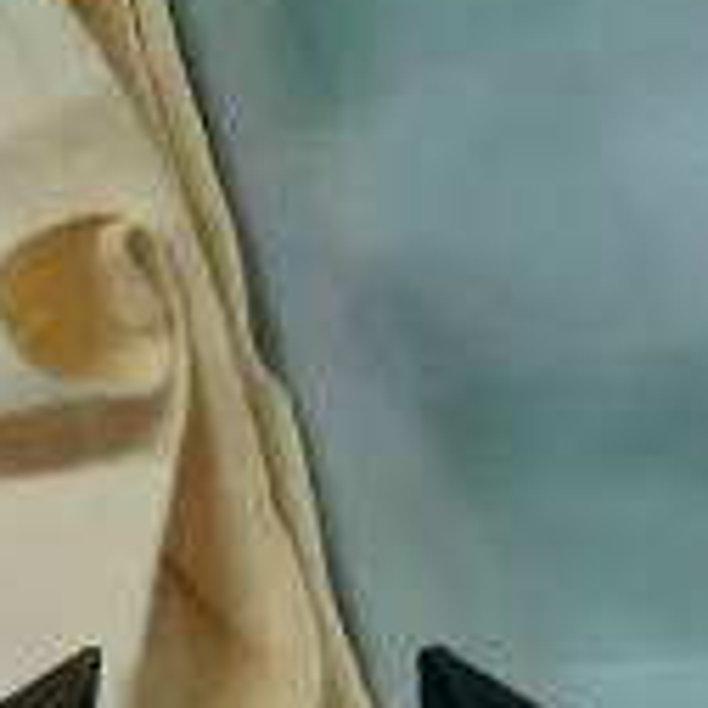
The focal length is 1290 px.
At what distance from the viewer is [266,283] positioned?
0.652 feet

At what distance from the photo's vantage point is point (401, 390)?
0.623 feet

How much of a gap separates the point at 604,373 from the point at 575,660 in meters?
0.044

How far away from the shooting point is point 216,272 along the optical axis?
0.197m

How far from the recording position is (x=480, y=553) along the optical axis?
19.0 centimetres

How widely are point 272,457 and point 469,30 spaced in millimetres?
72

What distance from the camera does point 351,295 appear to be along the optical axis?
19.1 cm

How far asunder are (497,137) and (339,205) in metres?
0.027

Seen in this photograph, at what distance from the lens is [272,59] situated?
0.186 metres

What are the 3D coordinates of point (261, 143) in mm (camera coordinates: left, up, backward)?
(14, 31, -191)

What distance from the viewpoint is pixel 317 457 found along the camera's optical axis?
0.669 feet

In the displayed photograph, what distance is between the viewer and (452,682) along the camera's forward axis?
0.178 m

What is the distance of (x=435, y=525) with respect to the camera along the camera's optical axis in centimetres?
19.3

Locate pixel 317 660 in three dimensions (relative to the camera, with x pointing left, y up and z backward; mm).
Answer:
(6, -49, -202)

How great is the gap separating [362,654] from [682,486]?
68mm

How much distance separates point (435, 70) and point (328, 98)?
0.018 m

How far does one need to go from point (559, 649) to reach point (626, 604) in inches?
0.55

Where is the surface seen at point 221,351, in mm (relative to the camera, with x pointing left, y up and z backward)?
(20, 0, -198)
